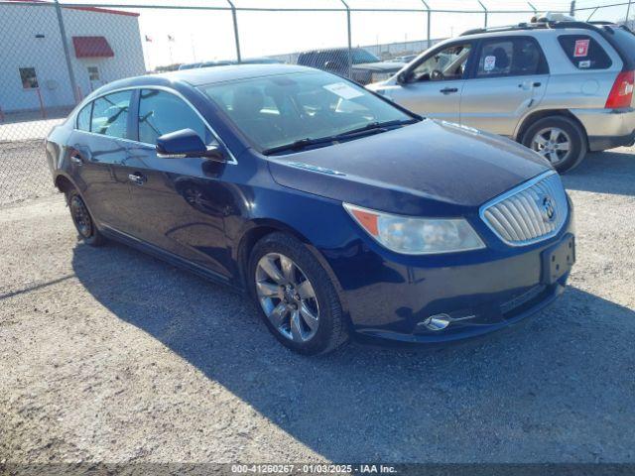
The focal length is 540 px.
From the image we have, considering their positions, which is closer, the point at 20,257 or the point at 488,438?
the point at 488,438

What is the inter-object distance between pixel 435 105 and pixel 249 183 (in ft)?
17.5

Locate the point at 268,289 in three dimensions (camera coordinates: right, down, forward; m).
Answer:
(-0.30, 0.31, 3.28)

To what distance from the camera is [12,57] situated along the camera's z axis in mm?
25312

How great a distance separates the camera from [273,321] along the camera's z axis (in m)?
3.33

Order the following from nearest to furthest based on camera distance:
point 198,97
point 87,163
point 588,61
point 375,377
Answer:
point 375,377, point 198,97, point 87,163, point 588,61

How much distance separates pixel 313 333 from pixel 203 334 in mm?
902

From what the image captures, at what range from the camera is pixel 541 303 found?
291 cm

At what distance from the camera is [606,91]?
21.2 ft

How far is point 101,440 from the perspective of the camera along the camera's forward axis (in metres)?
2.68

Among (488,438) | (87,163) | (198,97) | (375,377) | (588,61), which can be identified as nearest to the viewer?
(488,438)

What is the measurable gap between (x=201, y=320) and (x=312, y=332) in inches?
40.9

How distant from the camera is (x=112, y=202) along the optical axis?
15.1ft

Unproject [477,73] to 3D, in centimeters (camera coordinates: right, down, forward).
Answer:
(220, -225, 745)

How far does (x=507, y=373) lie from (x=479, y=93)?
17.5 feet

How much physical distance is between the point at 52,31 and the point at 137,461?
28.7m

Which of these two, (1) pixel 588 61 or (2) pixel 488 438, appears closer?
(2) pixel 488 438

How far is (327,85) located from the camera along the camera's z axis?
429 cm

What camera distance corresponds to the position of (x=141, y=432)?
272 cm

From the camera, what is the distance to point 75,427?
2.79 meters

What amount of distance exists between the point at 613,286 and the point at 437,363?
5.34 feet

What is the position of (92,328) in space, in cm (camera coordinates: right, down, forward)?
(-158, 64, 382)

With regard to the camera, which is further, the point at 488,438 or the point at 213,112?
the point at 213,112
